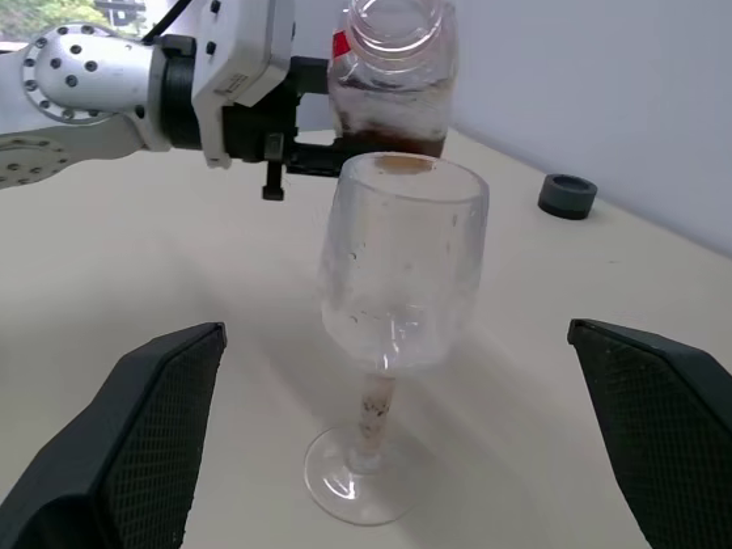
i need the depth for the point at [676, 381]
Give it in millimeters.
Close to 74 mm.
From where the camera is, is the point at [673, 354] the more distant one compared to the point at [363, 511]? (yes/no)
no
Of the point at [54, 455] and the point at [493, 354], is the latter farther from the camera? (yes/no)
yes
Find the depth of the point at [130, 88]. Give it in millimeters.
Somewhere near 250 mm.
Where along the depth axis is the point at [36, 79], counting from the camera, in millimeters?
The point at [36, 79] sits about 246 mm away.
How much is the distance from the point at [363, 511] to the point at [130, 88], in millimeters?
Around 243 mm.
